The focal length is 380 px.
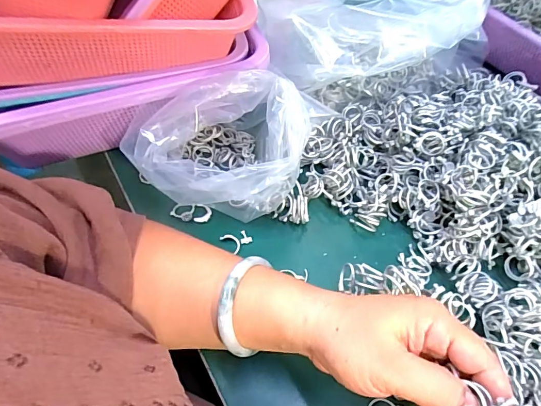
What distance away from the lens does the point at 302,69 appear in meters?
0.397

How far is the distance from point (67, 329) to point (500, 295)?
11.75 inches

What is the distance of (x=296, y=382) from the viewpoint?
297mm

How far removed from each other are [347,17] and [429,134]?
13.6 centimetres

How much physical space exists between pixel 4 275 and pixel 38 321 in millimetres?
26

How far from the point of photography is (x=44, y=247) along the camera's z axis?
23.2 cm

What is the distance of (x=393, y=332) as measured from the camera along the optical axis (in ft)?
0.663

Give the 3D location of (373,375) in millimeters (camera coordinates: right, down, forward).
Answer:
(54, 90, 195)

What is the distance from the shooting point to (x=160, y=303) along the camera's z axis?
27.2cm

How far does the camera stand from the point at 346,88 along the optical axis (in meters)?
0.454

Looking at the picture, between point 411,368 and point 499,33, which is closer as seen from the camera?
point 411,368

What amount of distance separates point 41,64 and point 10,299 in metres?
0.237

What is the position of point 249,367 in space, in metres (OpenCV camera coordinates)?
(-0.015, 0.130, 0.303)

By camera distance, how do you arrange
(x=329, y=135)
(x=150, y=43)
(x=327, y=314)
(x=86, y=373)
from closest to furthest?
(x=86, y=373) → (x=327, y=314) → (x=150, y=43) → (x=329, y=135)

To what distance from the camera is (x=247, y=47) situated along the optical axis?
0.398 m

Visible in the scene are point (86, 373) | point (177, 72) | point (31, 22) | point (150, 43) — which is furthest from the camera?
point (177, 72)

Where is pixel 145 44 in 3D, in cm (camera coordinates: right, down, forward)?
(-10.5, -13.5, 33.9)

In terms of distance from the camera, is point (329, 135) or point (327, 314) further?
point (329, 135)

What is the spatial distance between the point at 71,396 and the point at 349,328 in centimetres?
13.4

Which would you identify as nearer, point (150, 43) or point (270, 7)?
point (150, 43)

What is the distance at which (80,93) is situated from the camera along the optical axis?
36.0cm

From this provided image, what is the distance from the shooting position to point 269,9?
1.307 feet

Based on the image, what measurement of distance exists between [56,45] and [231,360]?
0.938 feet
